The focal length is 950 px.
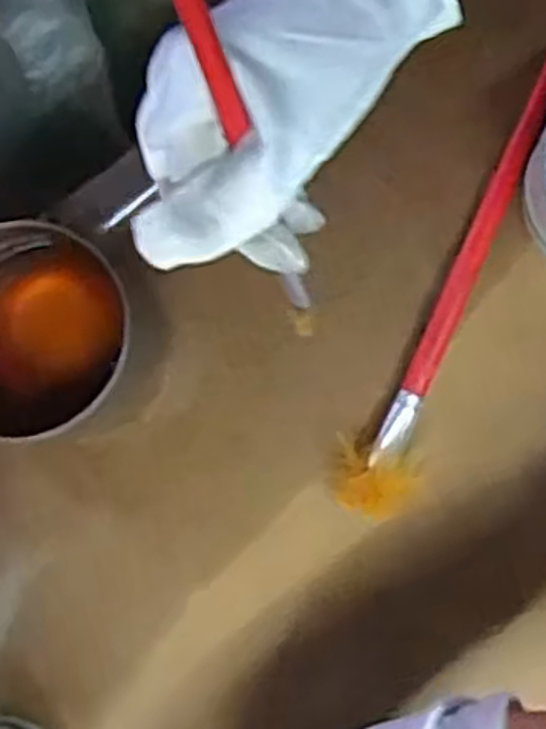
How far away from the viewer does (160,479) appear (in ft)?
1.675

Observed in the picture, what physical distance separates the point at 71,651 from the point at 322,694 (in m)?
0.130

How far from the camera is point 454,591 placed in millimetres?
502

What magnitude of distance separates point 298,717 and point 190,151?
1.024 ft

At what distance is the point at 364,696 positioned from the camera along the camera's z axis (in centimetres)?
50.4

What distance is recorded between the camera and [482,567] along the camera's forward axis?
500mm

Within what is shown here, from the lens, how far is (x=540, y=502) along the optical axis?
1.613ft

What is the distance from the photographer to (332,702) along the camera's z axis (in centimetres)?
50.3

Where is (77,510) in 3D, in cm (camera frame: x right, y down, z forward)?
(-10.0, 7.4, 51.6)

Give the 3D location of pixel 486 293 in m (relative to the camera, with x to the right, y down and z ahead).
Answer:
(0.114, -0.038, 0.495)

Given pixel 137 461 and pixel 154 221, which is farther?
pixel 137 461

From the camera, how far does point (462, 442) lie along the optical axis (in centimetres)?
49.1

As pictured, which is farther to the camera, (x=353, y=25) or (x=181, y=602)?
(x=181, y=602)

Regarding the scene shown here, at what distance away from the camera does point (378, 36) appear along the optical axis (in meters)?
0.322

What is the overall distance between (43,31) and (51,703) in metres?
1.134

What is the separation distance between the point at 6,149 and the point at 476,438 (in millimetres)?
1050

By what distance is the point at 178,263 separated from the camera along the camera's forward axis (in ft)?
1.058

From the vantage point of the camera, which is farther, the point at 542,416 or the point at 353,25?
the point at 542,416

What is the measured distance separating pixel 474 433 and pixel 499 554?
0.214ft

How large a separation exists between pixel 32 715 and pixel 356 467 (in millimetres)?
213

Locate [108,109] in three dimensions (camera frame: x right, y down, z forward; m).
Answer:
(-0.253, -0.396, 1.473)
